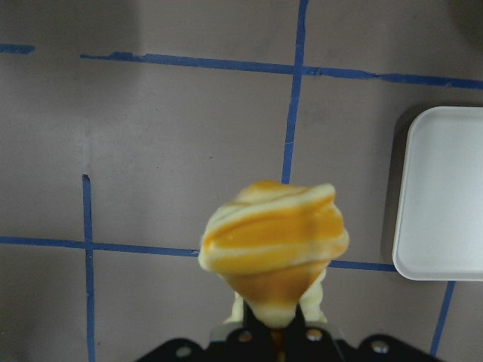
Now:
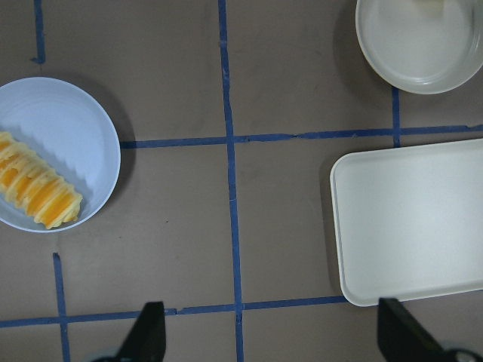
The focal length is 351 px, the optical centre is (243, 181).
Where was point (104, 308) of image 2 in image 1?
[133, 240]
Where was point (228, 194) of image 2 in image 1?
[284, 136]
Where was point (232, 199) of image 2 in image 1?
[288, 142]
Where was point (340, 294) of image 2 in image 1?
[390, 263]
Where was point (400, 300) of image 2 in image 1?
[454, 278]
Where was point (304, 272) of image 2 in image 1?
[355, 234]
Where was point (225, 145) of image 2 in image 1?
[291, 76]
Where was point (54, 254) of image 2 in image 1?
[84, 176]
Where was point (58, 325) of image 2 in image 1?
[83, 250]
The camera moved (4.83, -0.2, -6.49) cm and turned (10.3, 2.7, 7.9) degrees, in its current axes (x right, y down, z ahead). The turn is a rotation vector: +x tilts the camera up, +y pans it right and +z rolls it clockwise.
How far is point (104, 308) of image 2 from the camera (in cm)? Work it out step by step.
Match in image 1: (133, 240)
Lens distortion: small
Without the rotation = (133, 240) rotated by (-10.3, -2.7, -7.9) degrees = (123, 326)
Disparity in x = 123 - 104 = 19 px
Pixels from centre = 123 - 243 = -120 px
Depth = (focal length * move right - pixels from centre * move ahead) / disparity = (351 * 4.83 - (-120) * (-6.49)) / 19 = (1695.33 - 778.8) / 19 = 916.53 / 19 = 48.2 cm
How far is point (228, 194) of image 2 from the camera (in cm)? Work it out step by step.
Match in image 1: (284, 136)
Lens distortion: small
Without the rotation = (284, 136) rotated by (-10.3, -2.7, -7.9) degrees = (265, 195)
Disparity in x = 265 - 228 = 37 px
Pixels from centre = 265 - 243 = 22 px
Depth = (focal length * move right - pixels from centre * move ahead) / disparity = (351 * 4.83 - 22 * (-6.49)) / 37 = (1695.33 - (-142.78)) / 37 = 1838.11 / 37 = 49.7 cm
